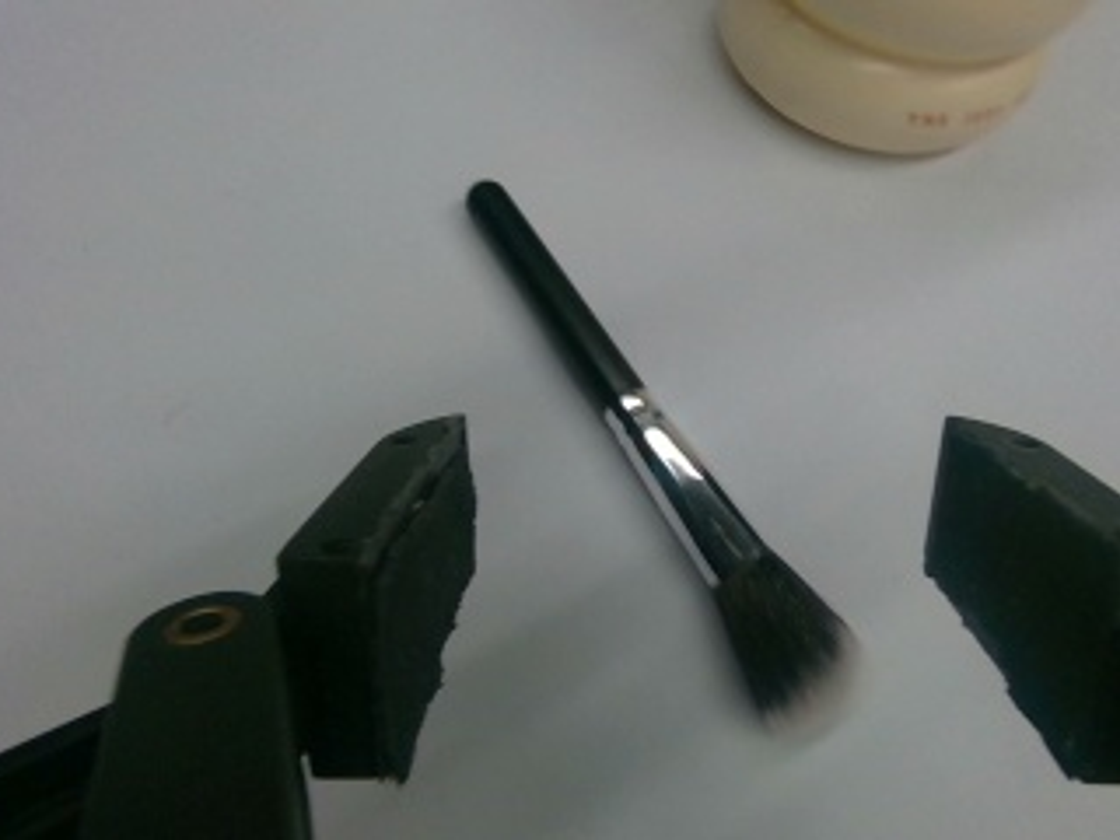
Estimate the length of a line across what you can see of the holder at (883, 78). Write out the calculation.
Actual span ≈ 8.4 cm
Edges: (740, 78), (1037, 78)
Span in the image = 1037 − 740 = 297 px
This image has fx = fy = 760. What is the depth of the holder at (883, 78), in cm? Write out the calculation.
Distance = focal length × actual span ÷ span in the image = 760 × 8.4 ÷ 297 = 21.5 cm
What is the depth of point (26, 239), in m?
0.184
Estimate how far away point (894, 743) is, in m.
0.157
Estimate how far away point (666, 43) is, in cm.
24.3
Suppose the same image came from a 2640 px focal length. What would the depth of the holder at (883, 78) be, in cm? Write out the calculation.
Distance = focal length × actual span ÷ span in the image = 2640 × 8.4 ÷ 297 = 74.7 cm
